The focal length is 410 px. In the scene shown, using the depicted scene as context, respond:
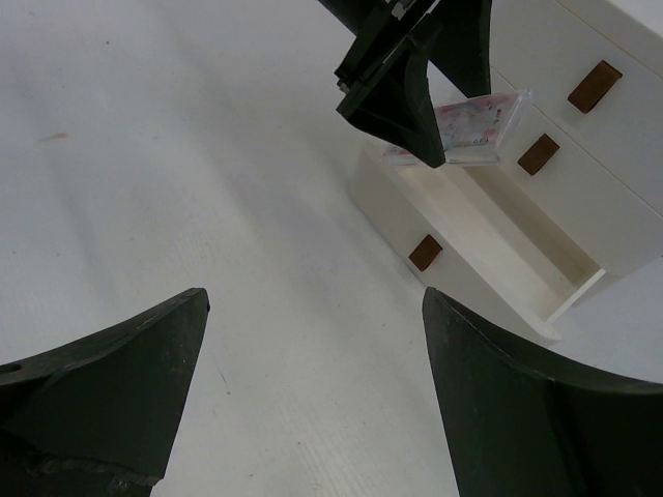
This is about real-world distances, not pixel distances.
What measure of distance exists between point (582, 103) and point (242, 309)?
0.35 m

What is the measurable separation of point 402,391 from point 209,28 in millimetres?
585

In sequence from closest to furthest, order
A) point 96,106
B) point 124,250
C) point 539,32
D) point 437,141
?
point 437,141, point 539,32, point 124,250, point 96,106

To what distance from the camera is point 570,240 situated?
45.4 centimetres

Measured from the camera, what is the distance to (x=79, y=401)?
0.07 metres

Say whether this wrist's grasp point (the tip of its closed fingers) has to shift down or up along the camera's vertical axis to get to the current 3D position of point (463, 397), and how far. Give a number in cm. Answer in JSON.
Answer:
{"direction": "down", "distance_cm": 2.1}

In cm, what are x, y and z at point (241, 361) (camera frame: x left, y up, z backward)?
(8.0, -9.5, -35.9)

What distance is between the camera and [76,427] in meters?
0.07

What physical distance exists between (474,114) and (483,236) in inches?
8.18

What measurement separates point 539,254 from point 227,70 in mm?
476

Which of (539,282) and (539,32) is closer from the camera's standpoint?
(539,32)

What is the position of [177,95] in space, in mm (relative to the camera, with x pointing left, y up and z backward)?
(200, 206, -523)

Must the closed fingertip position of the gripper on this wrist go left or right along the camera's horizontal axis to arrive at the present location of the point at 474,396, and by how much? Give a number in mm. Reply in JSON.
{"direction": "right", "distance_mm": 41}

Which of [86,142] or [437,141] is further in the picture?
[86,142]

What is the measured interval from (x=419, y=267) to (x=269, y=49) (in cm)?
42.1

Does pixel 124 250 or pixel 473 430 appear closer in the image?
pixel 473 430

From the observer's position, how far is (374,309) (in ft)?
1.34

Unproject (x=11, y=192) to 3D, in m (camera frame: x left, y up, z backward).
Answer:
(0.327, 0.064, -0.410)

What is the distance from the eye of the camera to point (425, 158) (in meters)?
0.29

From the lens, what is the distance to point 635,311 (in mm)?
462

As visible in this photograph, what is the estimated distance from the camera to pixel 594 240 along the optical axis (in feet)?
1.26

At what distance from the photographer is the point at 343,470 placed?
326 mm

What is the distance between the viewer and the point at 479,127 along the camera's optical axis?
0.29m

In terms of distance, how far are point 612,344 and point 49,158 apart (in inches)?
25.37

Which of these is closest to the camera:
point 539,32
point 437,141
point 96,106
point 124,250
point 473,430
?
point 473,430

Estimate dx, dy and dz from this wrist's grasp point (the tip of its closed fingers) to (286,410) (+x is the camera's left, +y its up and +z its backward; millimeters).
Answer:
(32, -116, -194)

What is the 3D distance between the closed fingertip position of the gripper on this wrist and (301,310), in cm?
24.9
